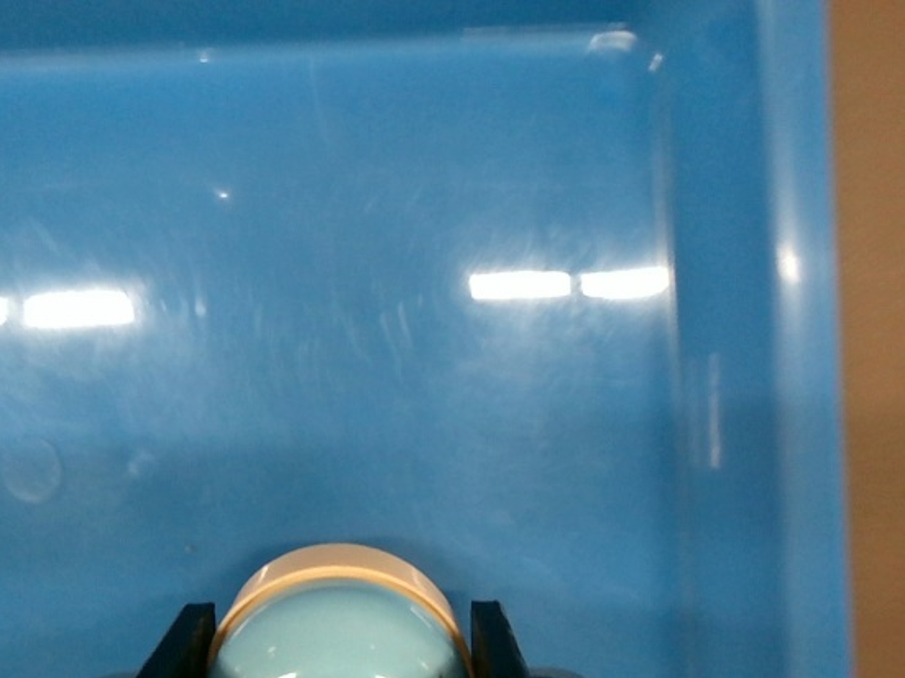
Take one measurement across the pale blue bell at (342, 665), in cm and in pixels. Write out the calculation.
True span ≈ 5.3 cm
Edges: (207, 665), (470, 665)
Span in pixels = 470 - 207 = 263 px
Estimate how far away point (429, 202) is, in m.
0.165
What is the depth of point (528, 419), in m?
0.167
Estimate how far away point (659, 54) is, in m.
0.164
